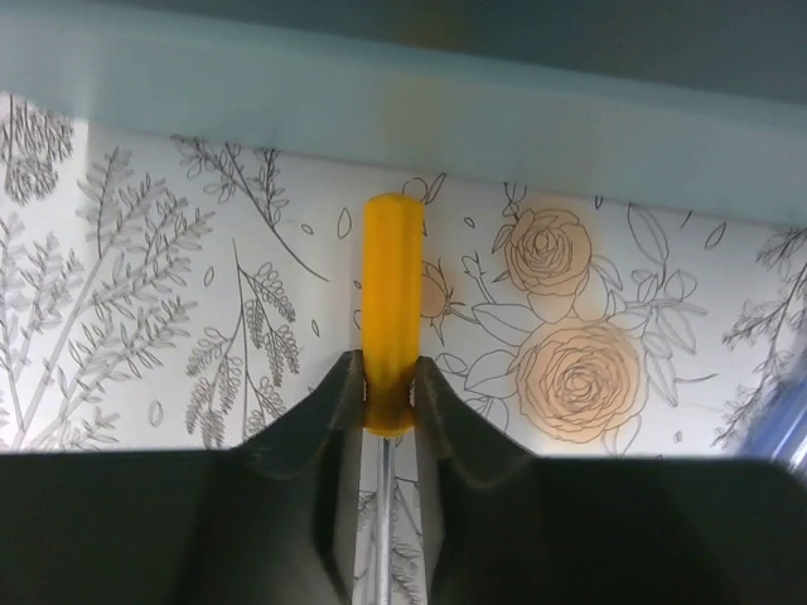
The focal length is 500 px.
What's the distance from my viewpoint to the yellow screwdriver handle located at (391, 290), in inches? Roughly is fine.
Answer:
Around 5 in.
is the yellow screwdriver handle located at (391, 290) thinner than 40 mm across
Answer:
Yep
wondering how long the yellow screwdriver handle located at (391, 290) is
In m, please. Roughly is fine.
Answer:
Roughly 0.07 m.
